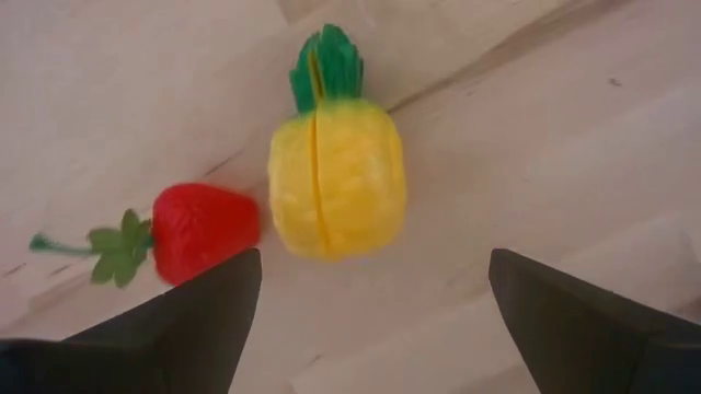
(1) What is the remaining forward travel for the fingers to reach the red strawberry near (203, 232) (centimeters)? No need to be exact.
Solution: 2 cm
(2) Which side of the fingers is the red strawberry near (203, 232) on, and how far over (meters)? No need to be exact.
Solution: Left by 0.06 m
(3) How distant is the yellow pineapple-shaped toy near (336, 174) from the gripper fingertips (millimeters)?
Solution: 29 mm
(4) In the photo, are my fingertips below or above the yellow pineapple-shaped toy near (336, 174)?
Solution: Below
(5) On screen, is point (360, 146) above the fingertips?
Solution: Yes
